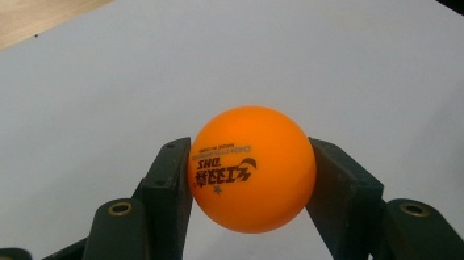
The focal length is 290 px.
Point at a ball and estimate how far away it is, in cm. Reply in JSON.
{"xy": [251, 170], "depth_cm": 8.0}
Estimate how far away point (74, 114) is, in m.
0.213
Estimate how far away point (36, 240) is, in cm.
17.1
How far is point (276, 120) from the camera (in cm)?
8.8
